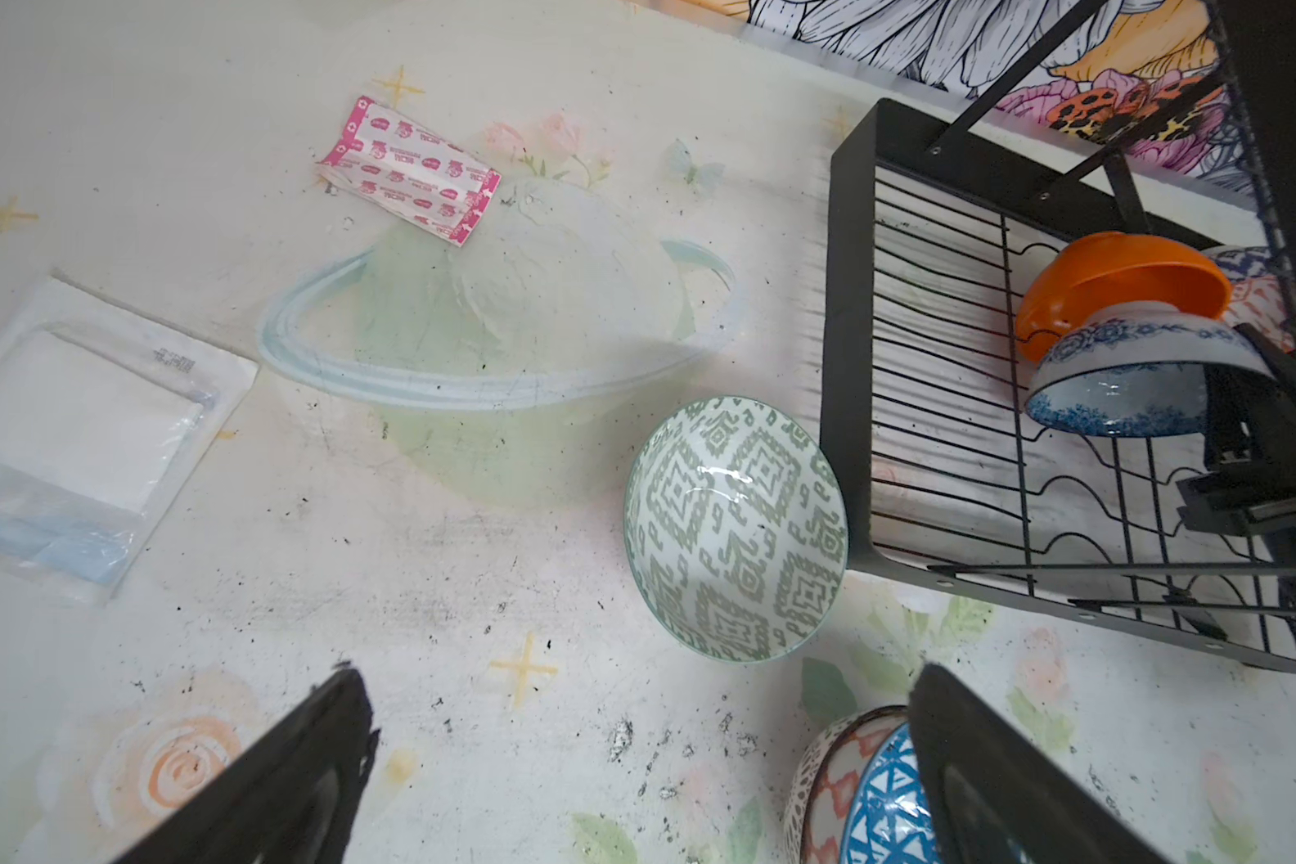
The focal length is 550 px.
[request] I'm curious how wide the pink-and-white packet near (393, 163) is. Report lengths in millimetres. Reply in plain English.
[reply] Measured across, the pink-and-white packet near (393, 163) comes to 54mm.
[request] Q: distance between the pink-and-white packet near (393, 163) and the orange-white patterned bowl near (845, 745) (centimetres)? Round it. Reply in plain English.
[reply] Measured in 3D, the distance from the pink-and-white packet near (393, 163) to the orange-white patterned bowl near (845, 745) is 37cm.
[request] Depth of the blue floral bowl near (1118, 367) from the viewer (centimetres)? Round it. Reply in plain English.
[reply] The blue floral bowl near (1118, 367) has a depth from the camera of 31cm.
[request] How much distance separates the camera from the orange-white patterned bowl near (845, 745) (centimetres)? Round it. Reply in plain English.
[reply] The orange-white patterned bowl near (845, 745) sits 24cm from the camera.
